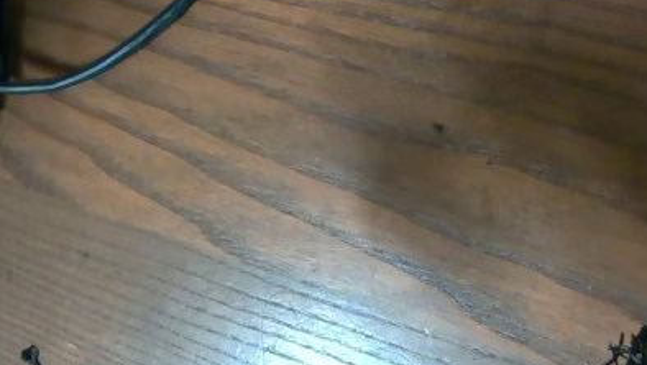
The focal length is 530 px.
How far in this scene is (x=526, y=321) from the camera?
147 millimetres

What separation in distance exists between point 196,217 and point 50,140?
0.222 ft

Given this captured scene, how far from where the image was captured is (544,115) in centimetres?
14.6

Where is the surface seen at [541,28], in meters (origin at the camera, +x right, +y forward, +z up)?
(0.060, 0.146, 0.042)

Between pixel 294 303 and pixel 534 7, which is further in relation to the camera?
pixel 294 303

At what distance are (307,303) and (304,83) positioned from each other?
69mm

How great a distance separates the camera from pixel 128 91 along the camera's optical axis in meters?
0.19

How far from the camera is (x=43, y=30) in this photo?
202 millimetres

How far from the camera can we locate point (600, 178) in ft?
0.46

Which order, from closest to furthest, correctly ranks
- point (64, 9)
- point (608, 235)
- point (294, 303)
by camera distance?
point (608, 235) → point (294, 303) → point (64, 9)

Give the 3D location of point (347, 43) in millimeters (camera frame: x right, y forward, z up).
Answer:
(7, 164, 42)

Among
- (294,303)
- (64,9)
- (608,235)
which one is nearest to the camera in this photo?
(608,235)

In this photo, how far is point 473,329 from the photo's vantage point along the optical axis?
15.2 centimetres

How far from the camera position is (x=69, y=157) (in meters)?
0.20

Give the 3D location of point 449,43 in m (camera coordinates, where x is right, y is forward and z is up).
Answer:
(0.036, 0.154, 0.040)

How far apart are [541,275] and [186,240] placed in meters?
0.11

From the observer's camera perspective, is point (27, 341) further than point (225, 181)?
Yes

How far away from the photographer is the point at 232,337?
17.7 centimetres

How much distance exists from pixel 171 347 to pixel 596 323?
13.7cm

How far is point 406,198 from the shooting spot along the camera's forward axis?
6.23 inches

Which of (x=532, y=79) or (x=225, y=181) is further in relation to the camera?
(x=225, y=181)

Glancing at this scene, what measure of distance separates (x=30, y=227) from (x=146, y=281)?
0.06 meters

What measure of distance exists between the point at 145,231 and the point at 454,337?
4.35 inches
